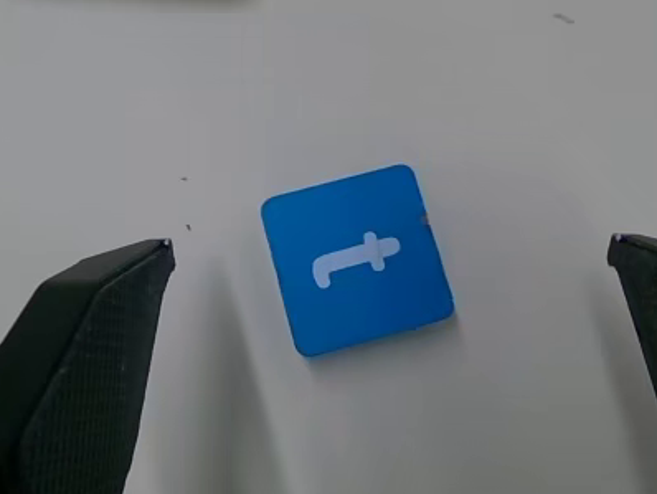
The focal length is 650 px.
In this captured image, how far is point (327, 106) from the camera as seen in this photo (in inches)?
5.64

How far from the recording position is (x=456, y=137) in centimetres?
14.2

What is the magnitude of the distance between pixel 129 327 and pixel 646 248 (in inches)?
2.91

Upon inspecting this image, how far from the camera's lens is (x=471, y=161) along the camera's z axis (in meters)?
0.141

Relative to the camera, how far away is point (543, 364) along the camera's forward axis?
0.135 metres

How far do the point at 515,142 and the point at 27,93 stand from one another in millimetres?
109

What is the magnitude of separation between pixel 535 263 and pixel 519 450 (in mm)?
38

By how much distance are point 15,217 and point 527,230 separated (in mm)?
110

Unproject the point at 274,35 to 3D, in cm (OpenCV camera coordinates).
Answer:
(-1.2, -4.9, 14.7)

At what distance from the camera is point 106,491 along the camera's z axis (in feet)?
0.253

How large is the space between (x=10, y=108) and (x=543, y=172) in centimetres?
11.9

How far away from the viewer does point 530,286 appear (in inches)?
5.36

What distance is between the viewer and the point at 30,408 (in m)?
0.062

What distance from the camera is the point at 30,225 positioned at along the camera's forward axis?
139 millimetres

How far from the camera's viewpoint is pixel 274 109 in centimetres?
14.3

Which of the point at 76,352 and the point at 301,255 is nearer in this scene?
the point at 76,352

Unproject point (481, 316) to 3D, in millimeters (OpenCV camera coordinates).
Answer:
(31, 14, 135)

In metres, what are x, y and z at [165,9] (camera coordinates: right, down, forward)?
(-0.038, -0.055, 0.147)
